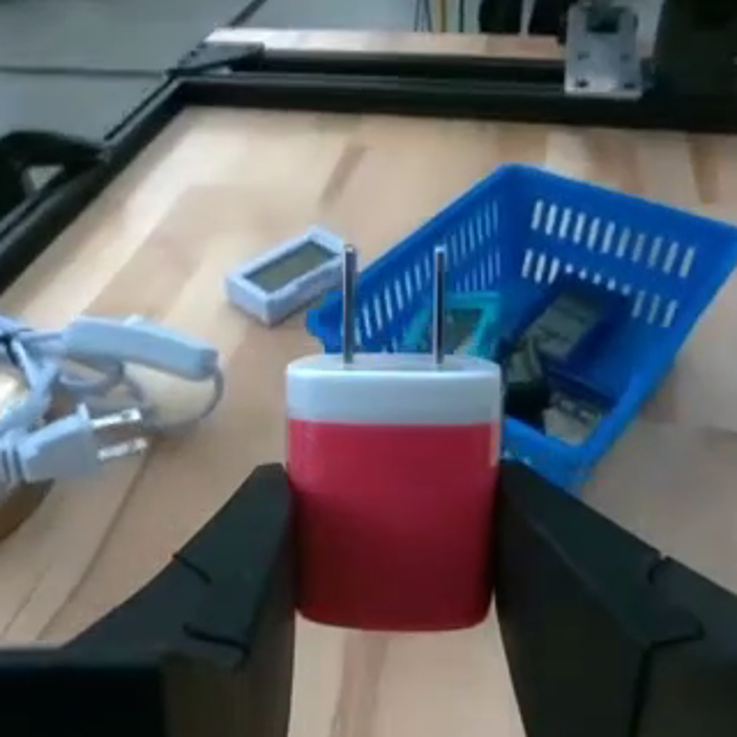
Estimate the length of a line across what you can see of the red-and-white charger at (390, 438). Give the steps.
Actual span ≈ 2.6 cm
Edge pixels: (289, 438), (498, 438)
Span in the image = 498 − 289 = 209 px
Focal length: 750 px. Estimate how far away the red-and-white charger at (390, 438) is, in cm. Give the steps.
Distance = focal length × actual span / span in the image = 750 × 2.6 / 209 = 9.3 cm
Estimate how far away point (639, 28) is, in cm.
54.4
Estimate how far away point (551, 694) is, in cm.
7.9
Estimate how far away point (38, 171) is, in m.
0.469
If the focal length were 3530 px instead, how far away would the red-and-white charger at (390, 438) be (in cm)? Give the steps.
Distance = focal length × actual span / span in the image = 3530 × 2.6 / 209 = 43.9 cm
